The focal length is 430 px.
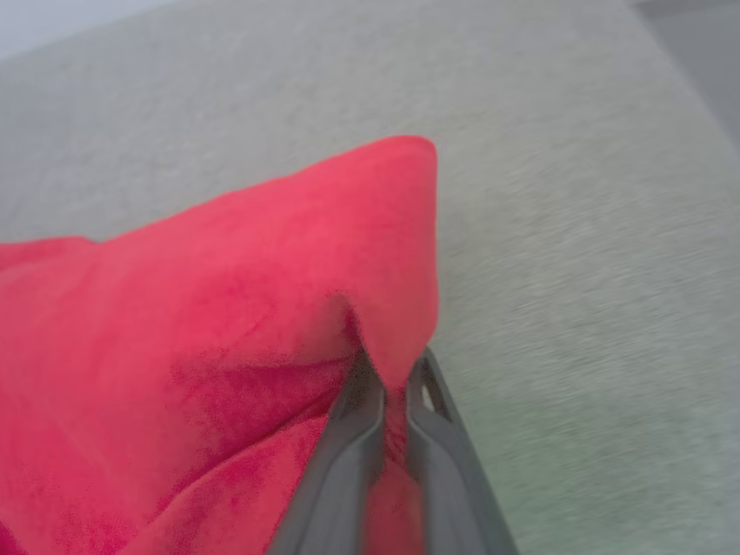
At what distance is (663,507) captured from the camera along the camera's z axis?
0.441 ft

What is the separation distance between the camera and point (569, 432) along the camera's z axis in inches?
5.91

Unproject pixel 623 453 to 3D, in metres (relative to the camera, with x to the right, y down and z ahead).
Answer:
(0.088, 0.061, 0.144)

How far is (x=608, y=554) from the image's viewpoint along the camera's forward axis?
0.13 m

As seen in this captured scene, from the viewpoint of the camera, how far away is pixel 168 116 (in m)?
0.24

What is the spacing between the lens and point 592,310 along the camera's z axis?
167mm

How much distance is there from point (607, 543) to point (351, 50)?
0.26 m

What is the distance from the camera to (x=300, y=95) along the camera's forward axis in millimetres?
236

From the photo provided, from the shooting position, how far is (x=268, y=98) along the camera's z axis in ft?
0.78

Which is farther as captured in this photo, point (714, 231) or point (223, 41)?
point (223, 41)

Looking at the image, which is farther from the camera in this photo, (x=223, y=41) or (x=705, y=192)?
(x=223, y=41)

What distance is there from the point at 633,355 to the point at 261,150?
0.19 meters

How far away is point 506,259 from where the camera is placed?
0.598 feet

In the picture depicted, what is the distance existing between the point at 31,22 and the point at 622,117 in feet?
1.69

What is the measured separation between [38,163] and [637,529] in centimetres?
31.8

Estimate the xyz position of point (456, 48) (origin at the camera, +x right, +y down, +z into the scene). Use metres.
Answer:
(0.049, -0.130, 0.243)

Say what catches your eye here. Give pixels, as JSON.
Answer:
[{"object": "garment", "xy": [182, 315]}]
